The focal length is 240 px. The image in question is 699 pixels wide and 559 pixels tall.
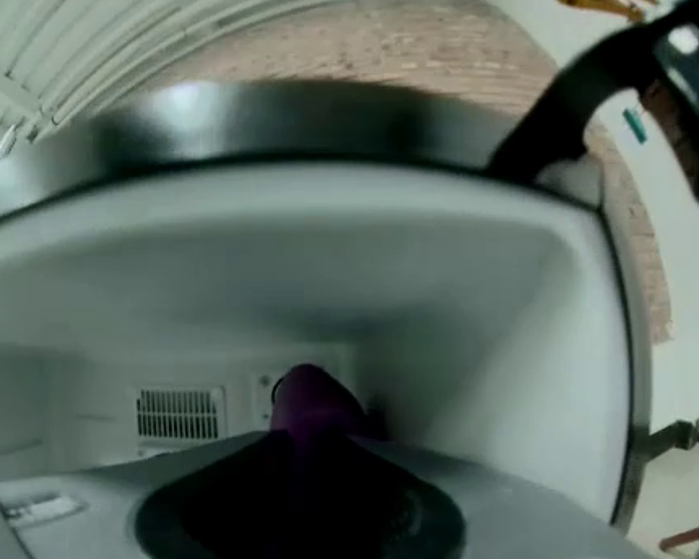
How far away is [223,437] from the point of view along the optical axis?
183 mm

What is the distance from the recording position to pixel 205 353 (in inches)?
7.85

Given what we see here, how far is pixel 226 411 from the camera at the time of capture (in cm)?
19.2

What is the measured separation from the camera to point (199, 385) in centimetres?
19.3

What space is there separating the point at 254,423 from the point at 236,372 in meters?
0.05

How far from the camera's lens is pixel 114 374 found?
0.17 m

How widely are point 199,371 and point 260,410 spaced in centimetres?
7.2

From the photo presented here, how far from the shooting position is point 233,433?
0.610 ft

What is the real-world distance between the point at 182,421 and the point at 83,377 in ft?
0.44

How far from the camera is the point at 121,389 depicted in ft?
0.56

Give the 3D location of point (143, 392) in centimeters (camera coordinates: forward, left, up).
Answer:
(17.7, 20.4, -11.0)

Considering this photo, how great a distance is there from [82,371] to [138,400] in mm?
86

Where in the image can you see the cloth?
[301,420]

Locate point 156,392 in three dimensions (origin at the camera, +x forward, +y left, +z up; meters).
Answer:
(0.180, 0.189, -0.109)

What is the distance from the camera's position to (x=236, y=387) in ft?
0.66
